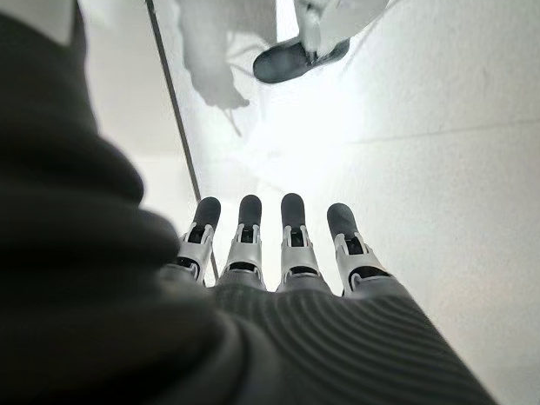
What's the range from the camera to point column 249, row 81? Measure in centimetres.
49.6 centimeters
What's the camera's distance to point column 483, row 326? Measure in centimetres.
67.8 centimeters
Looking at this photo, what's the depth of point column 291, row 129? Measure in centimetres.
52.4 centimeters
